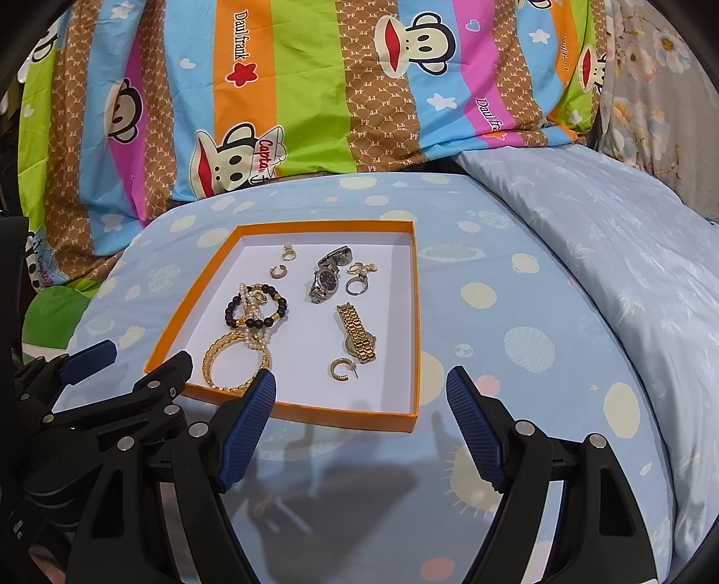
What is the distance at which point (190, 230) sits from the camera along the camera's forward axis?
374mm

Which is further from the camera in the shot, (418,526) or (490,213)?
(490,213)

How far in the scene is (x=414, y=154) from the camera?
491mm

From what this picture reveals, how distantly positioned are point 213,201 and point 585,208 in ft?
2.104

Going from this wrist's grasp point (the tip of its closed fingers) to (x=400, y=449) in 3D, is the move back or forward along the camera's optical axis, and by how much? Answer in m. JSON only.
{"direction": "forward", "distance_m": 0.029}

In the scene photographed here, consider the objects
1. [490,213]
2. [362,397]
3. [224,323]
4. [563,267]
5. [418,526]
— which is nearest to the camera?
[418,526]

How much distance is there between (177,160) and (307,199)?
35.6cm

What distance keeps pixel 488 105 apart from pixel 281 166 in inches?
19.65

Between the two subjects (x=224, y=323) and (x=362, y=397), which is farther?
(x=224, y=323)

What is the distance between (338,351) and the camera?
214 millimetres

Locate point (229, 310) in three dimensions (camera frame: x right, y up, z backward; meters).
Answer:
(-0.123, -0.008, -0.242)

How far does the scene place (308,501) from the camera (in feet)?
0.449

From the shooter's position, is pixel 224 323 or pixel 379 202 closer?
pixel 224 323

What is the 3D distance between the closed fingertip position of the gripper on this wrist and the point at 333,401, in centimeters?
6.7

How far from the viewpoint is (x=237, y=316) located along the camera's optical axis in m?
0.246

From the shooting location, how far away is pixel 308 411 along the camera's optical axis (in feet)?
0.520

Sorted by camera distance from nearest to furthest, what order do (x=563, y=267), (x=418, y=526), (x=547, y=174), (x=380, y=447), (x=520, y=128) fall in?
(x=418, y=526) → (x=380, y=447) → (x=563, y=267) → (x=547, y=174) → (x=520, y=128)

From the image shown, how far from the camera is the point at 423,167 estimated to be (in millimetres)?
502

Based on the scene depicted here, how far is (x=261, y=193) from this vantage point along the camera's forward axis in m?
0.437

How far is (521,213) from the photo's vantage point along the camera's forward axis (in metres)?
0.333

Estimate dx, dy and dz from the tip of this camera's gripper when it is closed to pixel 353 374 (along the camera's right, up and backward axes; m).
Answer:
(-0.006, -0.016, -0.069)

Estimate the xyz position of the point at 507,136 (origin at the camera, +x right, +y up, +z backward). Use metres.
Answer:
(0.328, 0.373, -0.481)

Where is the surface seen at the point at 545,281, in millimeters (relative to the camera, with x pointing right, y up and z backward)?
(200, 23, -255)

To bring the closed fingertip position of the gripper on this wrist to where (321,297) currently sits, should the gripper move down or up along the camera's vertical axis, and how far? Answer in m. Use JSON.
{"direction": "up", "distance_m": 0.041}

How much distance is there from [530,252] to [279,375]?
30.5cm

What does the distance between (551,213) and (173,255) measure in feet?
1.739

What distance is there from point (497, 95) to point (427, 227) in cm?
50.8
